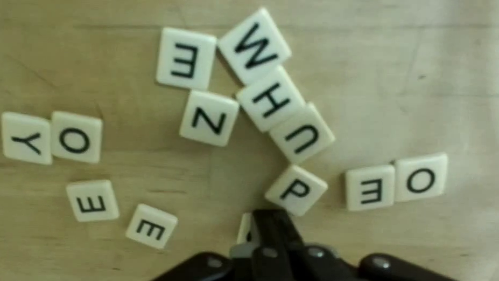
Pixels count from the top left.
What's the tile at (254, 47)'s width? roughly 19 mm
